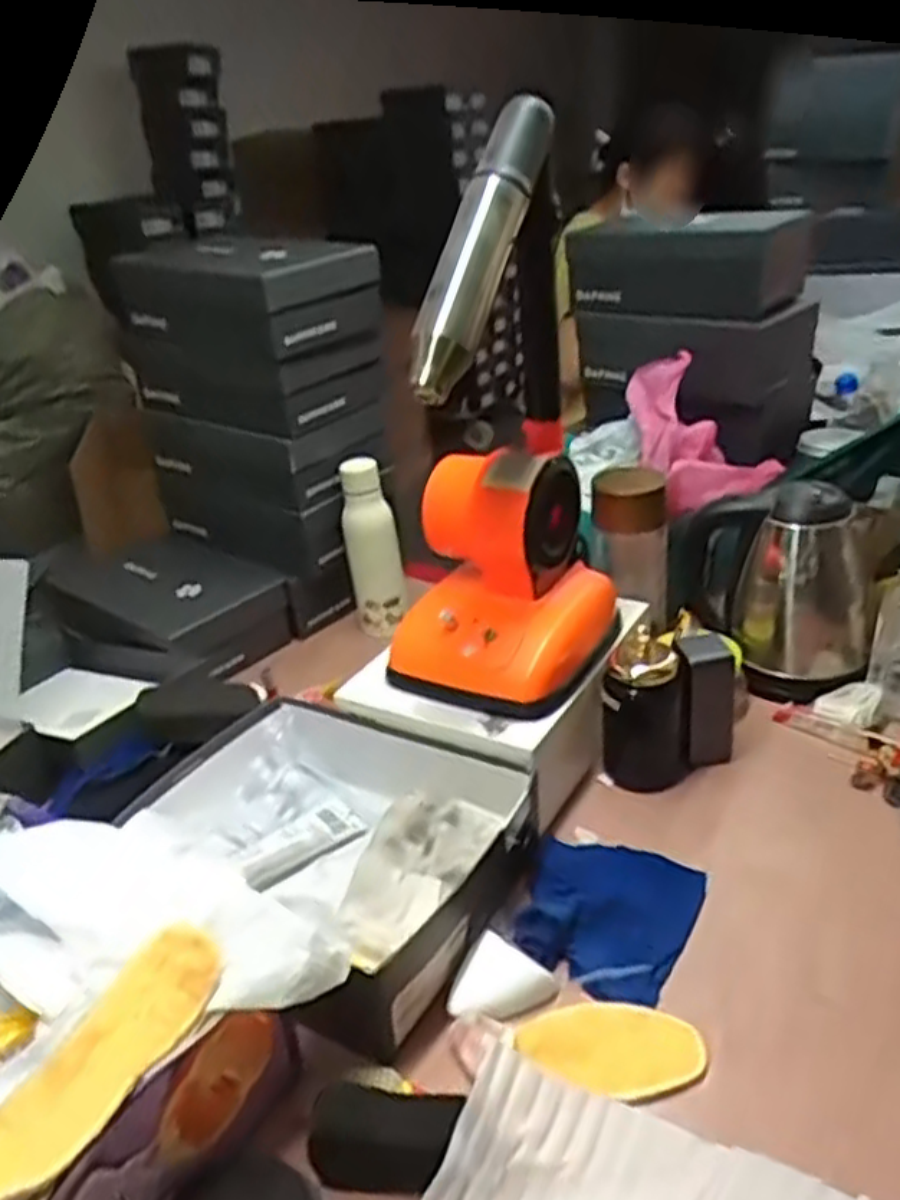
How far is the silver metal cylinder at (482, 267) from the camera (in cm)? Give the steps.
Edges: (534, 95), (422, 403)
Physical span ≈ 26.3 cm
Span in the image = sqrt((534 - 422)^2 + (403 - 95)^2) = 328 px
Focal length ≈ 940 px
Depth = focal length * physical span / span in the image = 940 * 26.3 / 328 = 75.4 cm
